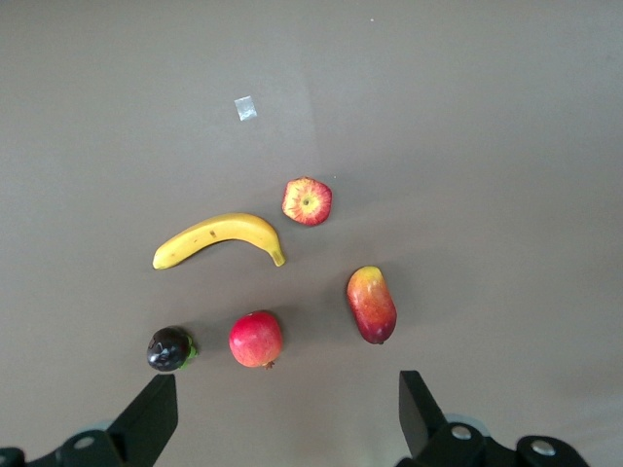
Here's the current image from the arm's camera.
What is the position of the apple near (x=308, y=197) expressed in the camera frame? Axes: x right, y forward, z up. Answer in m. Answer: [-0.009, 0.501, 0.054]
Relative to the camera, where is the banana? Axes are x right, y forward, z up; units are m. Answer: [-0.111, 0.529, 0.016]
